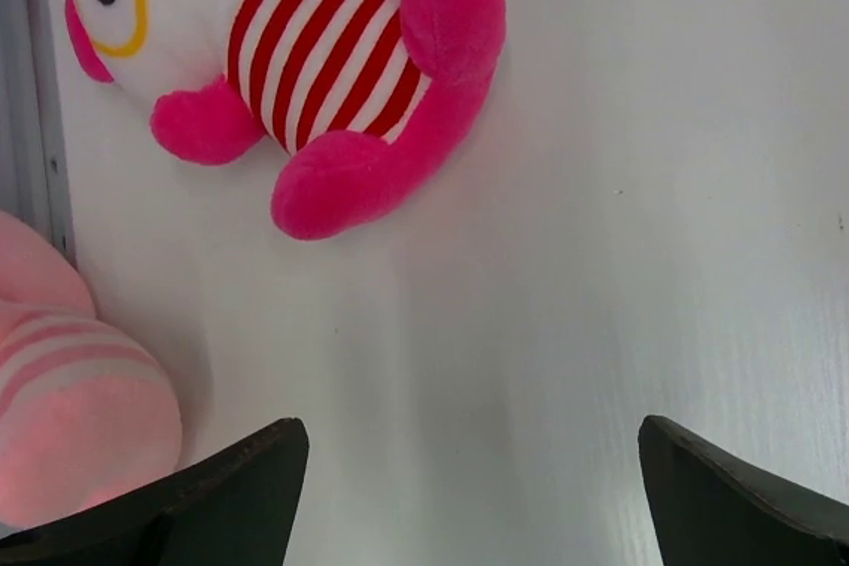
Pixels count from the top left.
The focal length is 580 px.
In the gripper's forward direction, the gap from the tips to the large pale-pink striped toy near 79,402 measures 3.8 centimetres.
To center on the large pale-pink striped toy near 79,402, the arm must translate left.
